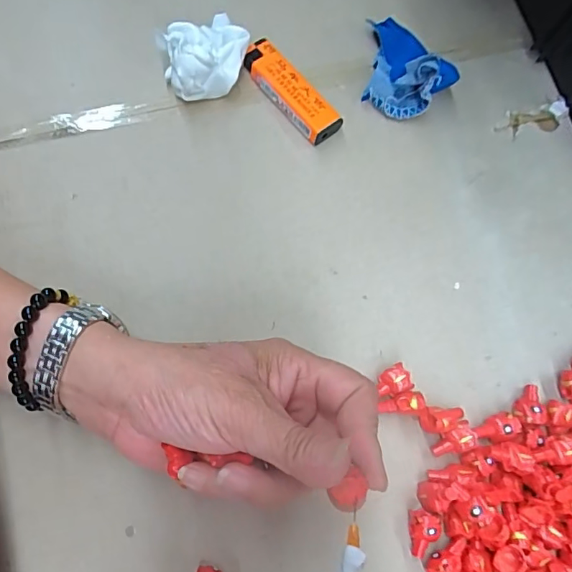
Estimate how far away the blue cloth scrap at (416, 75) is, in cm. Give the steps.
Edge pixels: (392, 18), (392, 119)
True size ~ 6.5 cm
Apparent size = 119 - 18 = 101 px
Focal length ~ 480 px
Depth = focal length * true size / apparent size = 480 * 6.5 / 101 = 30.9 cm
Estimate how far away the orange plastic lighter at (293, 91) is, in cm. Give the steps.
Edge pixels: (248, 47), (332, 135)
True size ~ 8.0 cm
Apparent size = sqrt((332 - 248)**2 + (135 - 47)**2) = 122 px
Depth = focal length * true size / apparent size = 480 * 8.0 / 122 = 31.5 cm
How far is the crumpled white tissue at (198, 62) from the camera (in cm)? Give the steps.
Edge pixels: (158, 44), (249, 44)
True size ~ 5.9 cm
Apparent size = 249 - 158 = 91 px
Depth = focal length * true size / apparent size = 480 * 5.9 / 91 = 31.1 cm
